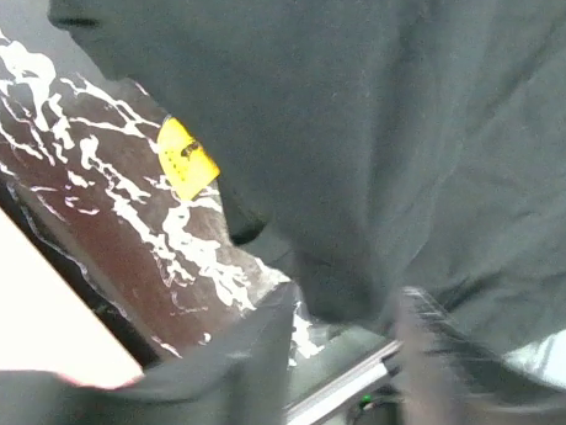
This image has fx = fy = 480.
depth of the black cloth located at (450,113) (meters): 0.328
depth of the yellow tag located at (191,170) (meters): 0.306
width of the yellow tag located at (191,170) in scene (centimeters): 2.8
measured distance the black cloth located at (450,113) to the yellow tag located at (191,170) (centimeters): 17.7
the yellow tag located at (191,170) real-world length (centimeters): 4.5
